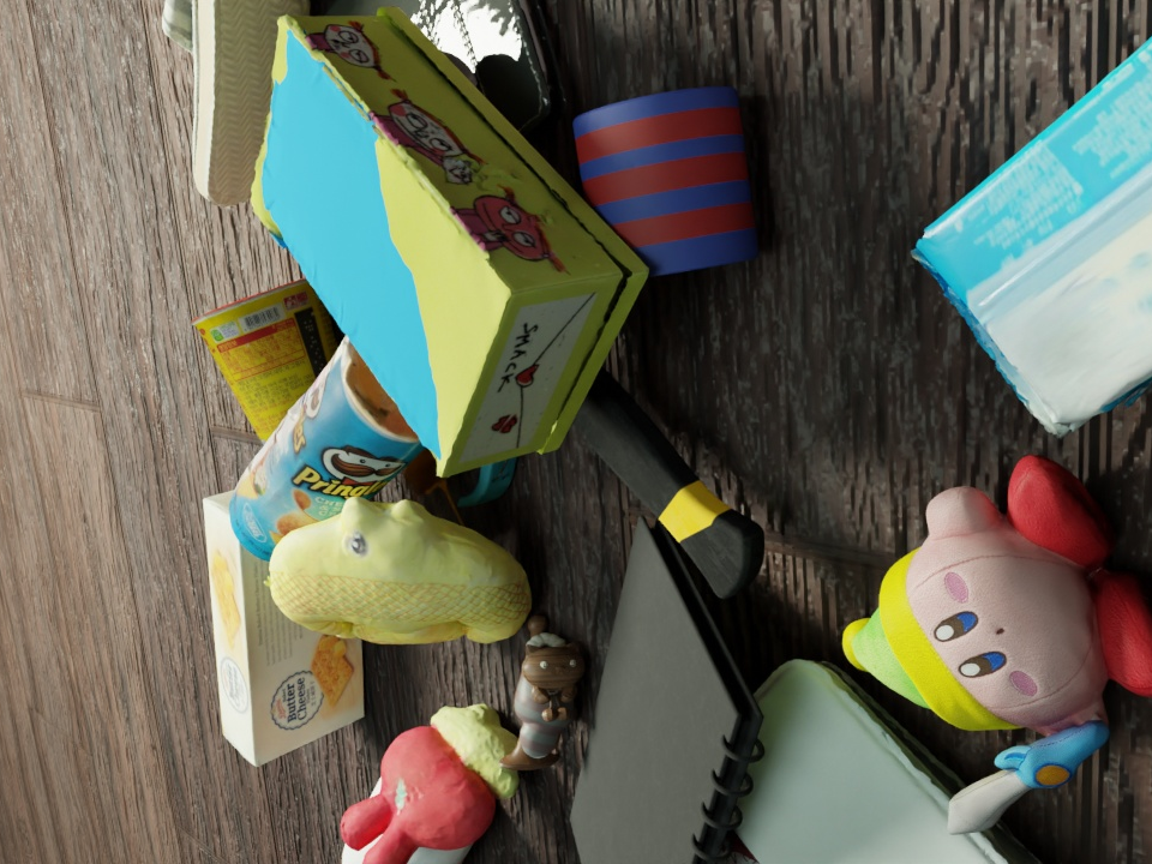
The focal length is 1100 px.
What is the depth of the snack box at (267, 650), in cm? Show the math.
Edge pixels: (230, 492), (255, 765)
Physical size ≈ 21.1 cm
Size in pixels = √((255 − 230)² + (765 − 492)²) = 274 px
Distance = focal length × physical size ÷ size in pixels = 1100 × 21.1 ÷ 274 = 84.7 cm
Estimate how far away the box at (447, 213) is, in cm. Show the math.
Edge pixels: (279, 20), (569, 430)
Physical size ≈ 24.6 cm
Size in pixels = √((569 − 279)² + (430 − 20)²) = 502 px
Distance = focal length × physical size ÷ size in pixels = 1100 × 24.6 ÷ 502 = 53.9 cm
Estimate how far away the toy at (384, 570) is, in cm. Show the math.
Edge pixels: (267, 568), (529, 585)
Physical size ≈ 16.4 cm
Size in pixels = √((529 − 267)² + (585 − 568)²) = 263 px
Distance = focal length × physical size ÷ size in pixels = 1100 × 16.4 ÷ 263 = 68.6 cm
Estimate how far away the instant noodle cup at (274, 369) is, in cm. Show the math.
Edge pixels: (200, 316), (268, 437)
Physical size ≈ 10.0 cm
Size in pixels = √((268 − 200)² + (437 − 316)²) = 139 px
Distance = focal length × physical size ÷ size in pixels = 1100 × 10.0 ÷ 139 = 79.1 cm
